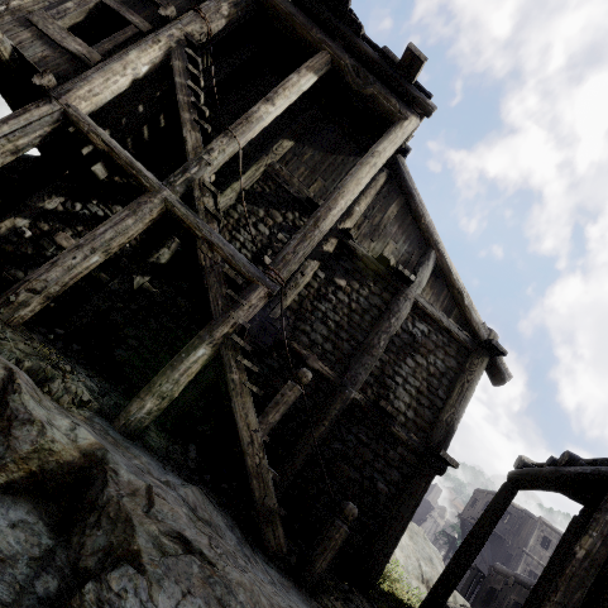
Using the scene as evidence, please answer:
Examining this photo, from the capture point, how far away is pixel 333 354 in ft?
30.0

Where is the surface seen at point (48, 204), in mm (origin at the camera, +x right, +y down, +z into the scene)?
(-5252, -2096, 8643)

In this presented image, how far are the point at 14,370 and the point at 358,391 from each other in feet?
20.5

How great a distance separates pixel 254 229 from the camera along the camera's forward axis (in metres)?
9.52

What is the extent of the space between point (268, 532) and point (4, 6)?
9.90 meters

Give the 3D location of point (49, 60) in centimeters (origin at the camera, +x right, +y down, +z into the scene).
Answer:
(-451, -438, 734)

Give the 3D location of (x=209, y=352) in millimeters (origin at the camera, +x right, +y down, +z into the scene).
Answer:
(-1462, 732, 6486)

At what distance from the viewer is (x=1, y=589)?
3591mm

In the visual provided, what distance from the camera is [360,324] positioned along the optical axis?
951 cm

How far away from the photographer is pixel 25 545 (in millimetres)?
3967

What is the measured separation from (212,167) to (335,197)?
2313 millimetres

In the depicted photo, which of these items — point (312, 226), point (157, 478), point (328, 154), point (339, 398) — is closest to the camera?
point (157, 478)

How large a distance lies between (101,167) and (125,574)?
25.4 feet

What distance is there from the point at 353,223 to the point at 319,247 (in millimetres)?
1197

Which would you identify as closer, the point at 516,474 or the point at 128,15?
the point at 128,15

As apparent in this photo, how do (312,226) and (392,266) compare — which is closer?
(312,226)

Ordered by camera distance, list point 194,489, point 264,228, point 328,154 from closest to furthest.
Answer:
point 194,489, point 264,228, point 328,154

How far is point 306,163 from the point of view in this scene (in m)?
10.2

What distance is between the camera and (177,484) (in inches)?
224

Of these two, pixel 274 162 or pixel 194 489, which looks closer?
pixel 194 489

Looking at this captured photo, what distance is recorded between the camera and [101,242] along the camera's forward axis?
650 centimetres

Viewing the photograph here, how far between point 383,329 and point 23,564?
7.26 metres

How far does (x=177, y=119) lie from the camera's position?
980 cm
